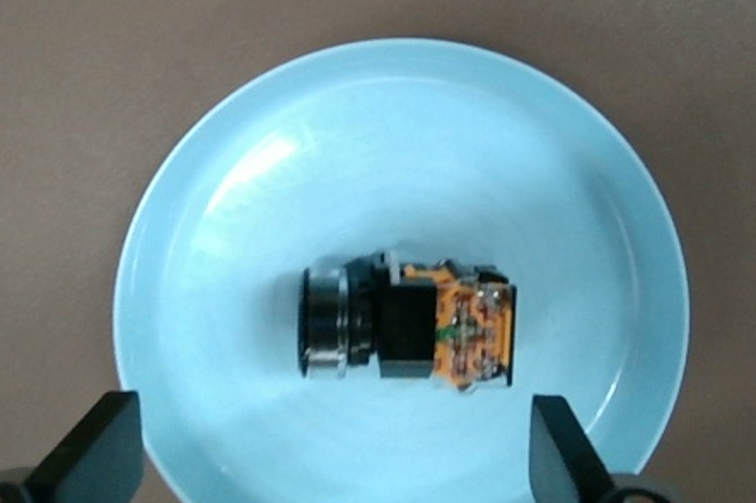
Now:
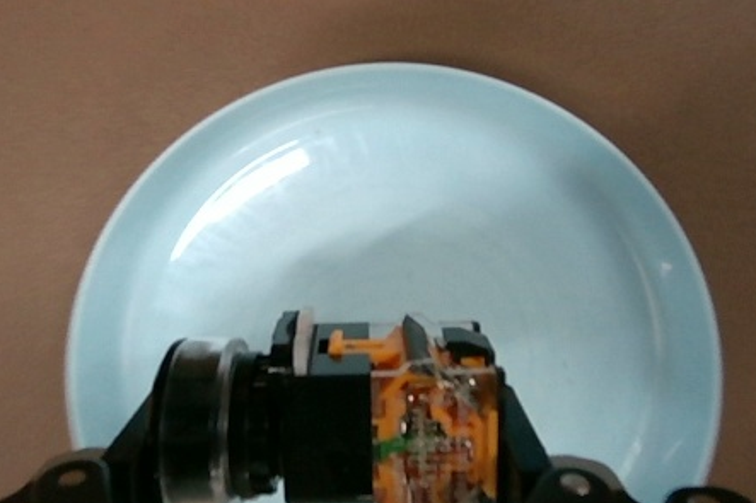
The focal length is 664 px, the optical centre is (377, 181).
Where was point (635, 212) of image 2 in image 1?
[626, 187]
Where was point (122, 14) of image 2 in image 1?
out of view
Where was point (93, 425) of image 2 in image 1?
[131, 339]
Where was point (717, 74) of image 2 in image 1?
[702, 75]
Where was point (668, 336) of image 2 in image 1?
[645, 299]
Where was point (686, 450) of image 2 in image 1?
[654, 399]
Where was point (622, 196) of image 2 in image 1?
[615, 173]
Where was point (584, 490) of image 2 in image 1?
on the gripper
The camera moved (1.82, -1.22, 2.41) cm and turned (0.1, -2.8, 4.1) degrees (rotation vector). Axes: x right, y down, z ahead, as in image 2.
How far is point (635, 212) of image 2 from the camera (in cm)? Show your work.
Match in image 1: (626, 187)
Lens distortion: small
Corrected for the turn = (626, 187) rotated by (-0.1, 2.8, -4.1) degrees = (664, 169)
Disparity in y = 169 - 212 = -43 px
Pixels from centre = 169 - 181 = -12 px
Depth = (focal length * move down - pixels from centre * move ahead) / disparity = (664 * (-1.22) - (-12) * 2.41) / (-43) = (-810.08 - (-28.92)) / (-43) = -781.16 / (-43) = 18.2 cm
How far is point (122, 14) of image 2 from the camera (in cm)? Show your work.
Match in image 1: out of view, so can't triangulate
Depth ~ 19.7 cm
